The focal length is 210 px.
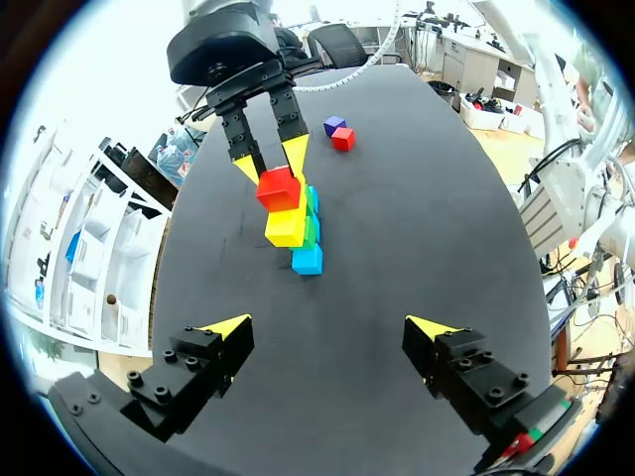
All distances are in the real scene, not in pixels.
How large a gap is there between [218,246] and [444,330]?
33.6 centimetres

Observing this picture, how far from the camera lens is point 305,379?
0.211 m

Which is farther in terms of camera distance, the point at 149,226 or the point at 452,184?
the point at 149,226

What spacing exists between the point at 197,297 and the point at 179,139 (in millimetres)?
2045

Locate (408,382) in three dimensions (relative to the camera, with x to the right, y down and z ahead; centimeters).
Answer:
(9.3, 16.0, 18.6)

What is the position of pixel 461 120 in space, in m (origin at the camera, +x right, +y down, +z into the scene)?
(0.304, -0.276, 0.339)

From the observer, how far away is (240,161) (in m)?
0.174

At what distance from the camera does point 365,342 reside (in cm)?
21.8

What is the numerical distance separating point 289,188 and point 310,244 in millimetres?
78

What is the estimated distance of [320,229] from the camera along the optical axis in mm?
290

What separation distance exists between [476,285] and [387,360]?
14.6 centimetres

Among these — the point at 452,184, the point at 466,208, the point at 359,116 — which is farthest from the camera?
the point at 359,116

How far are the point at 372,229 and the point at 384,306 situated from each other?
0.337 ft

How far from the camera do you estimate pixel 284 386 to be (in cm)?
21.0

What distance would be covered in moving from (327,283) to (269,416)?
200 millimetres

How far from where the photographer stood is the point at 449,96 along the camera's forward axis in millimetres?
1206

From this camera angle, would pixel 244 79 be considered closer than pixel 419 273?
Yes

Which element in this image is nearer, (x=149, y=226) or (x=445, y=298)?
(x=445, y=298)

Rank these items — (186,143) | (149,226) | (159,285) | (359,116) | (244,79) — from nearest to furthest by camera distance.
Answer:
(244,79), (159,285), (359,116), (149,226), (186,143)

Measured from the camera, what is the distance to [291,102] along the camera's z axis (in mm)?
148

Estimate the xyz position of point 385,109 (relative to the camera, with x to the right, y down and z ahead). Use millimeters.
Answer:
(131, -299, 388)

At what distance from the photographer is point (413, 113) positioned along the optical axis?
36.8 cm

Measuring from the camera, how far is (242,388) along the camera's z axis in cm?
21.4
